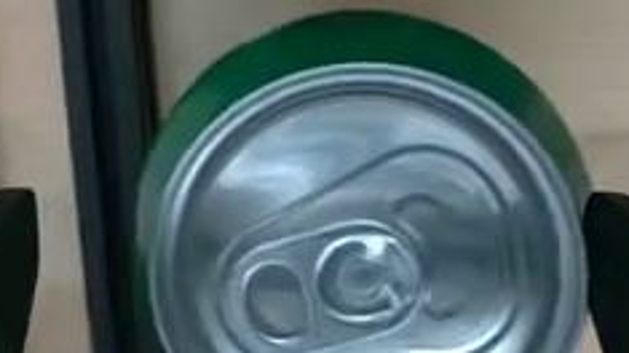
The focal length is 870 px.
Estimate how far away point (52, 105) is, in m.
0.249
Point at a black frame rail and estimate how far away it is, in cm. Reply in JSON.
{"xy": [108, 100], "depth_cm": 24.2}
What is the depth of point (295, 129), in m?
0.117
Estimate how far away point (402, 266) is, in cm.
11.5
